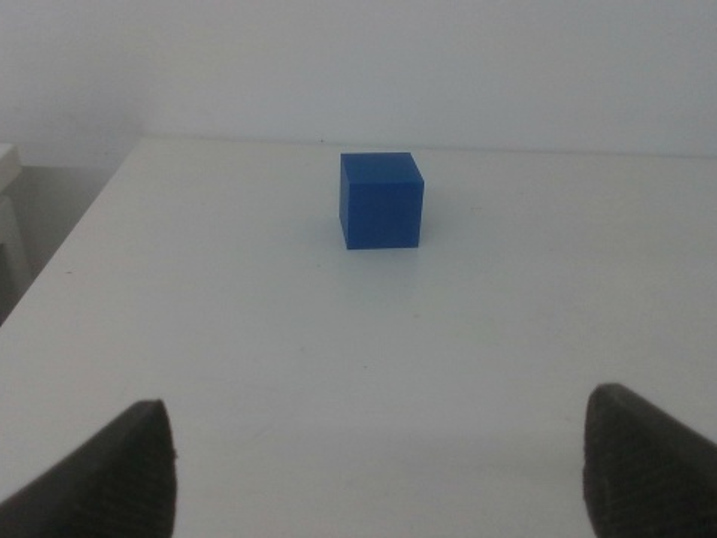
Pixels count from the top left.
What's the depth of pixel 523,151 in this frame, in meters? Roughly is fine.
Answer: Depth: 0.63 meters.
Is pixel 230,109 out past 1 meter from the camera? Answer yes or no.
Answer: No
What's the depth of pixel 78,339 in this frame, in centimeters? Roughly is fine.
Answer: 39 centimeters from the camera.
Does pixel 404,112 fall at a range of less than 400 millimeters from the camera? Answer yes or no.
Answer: No
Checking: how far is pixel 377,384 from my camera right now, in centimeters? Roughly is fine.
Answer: 36 centimeters or so.
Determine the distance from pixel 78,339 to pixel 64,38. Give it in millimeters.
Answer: They're about 326 millimeters apart.
